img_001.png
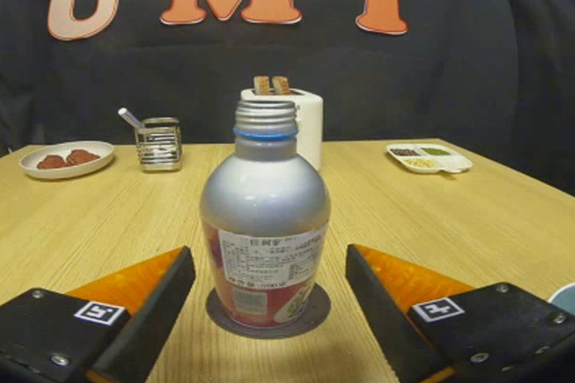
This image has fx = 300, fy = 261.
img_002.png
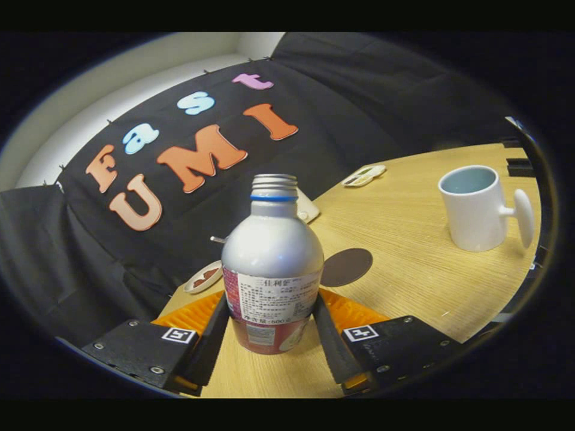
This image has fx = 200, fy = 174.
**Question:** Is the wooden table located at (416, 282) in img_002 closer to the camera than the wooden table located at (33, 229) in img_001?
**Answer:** yes

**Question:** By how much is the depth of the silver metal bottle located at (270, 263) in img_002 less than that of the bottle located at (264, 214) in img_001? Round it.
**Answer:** 4 cm

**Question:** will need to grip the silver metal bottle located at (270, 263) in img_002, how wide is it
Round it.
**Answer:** about 6 cm

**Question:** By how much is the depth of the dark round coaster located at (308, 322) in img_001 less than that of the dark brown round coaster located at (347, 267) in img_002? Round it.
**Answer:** 8 cm

